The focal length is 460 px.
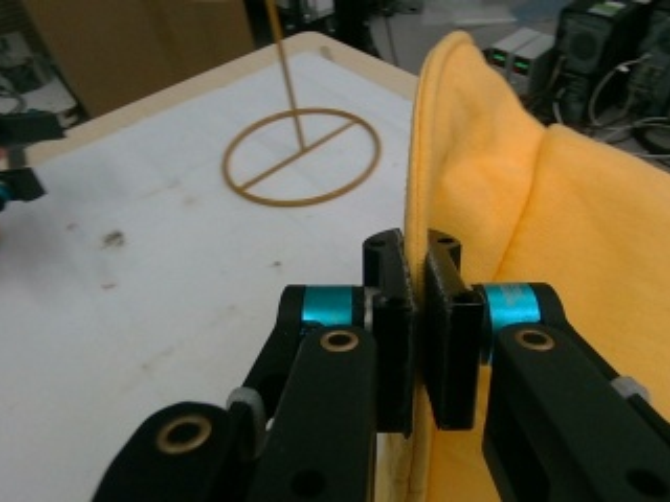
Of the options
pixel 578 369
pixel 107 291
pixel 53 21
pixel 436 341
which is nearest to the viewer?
pixel 578 369

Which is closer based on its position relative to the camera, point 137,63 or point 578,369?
point 578,369

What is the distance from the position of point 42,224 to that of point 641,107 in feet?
5.481

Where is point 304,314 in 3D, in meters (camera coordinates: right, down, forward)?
(-0.006, 0.012, 0.088)

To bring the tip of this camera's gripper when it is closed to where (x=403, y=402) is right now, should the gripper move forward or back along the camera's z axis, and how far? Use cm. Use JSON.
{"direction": "back", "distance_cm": 2.8}

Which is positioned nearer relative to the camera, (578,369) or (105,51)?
(578,369)

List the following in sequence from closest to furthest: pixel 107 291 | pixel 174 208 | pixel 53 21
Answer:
pixel 107 291 < pixel 174 208 < pixel 53 21

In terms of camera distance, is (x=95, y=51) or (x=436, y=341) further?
(x=95, y=51)

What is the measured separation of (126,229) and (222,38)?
163.8 centimetres

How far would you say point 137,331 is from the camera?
1.106ft

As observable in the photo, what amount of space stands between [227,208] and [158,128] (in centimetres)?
17.7

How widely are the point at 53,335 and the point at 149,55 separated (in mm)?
1614

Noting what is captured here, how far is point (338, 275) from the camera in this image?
0.350 m

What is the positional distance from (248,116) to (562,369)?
506 mm

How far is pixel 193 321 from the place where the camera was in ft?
1.107

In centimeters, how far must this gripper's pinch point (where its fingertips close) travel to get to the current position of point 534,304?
3.7

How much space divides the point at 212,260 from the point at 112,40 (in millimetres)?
1562

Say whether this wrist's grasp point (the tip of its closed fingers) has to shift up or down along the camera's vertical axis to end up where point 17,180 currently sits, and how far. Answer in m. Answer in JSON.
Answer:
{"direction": "up", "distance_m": 0.057}

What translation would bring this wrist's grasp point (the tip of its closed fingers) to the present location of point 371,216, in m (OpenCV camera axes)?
(0.017, -0.038, 0.277)

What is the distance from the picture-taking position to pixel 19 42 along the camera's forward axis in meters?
1.795

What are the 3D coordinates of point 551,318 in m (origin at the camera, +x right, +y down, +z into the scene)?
(0.039, 0.012, 0.080)

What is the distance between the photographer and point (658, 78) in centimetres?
135.5

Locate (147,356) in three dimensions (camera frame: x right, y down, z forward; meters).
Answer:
(-0.130, 0.074, 0.322)

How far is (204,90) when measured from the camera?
1.991 feet

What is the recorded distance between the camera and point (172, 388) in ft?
0.995

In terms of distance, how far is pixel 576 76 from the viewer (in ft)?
4.489

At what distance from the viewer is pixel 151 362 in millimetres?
318
